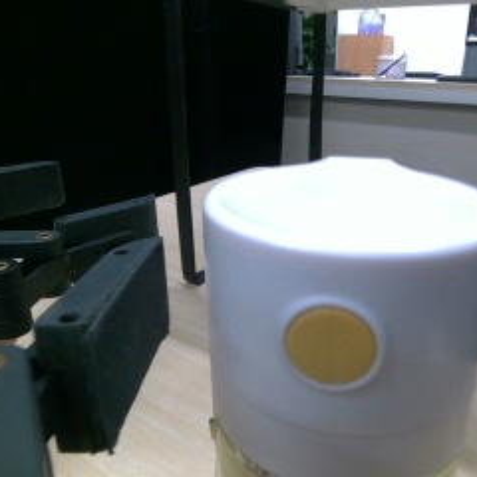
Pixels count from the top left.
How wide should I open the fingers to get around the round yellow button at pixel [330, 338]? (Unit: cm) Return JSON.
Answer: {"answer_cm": 1.4}
